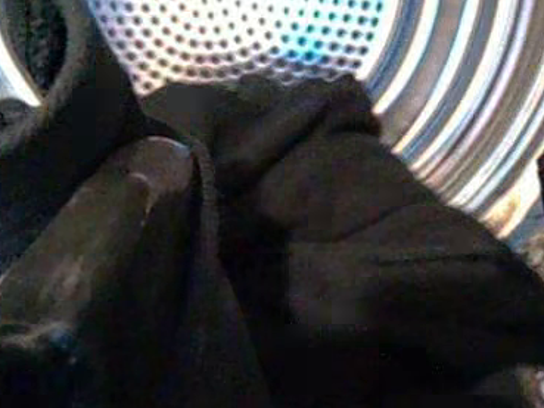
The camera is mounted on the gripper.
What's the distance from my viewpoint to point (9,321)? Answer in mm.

56

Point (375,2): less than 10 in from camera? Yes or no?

No

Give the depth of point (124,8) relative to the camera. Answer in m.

0.517

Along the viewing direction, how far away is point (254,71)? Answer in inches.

21.0

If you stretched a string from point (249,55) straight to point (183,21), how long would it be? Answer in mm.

66

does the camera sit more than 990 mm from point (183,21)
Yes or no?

No

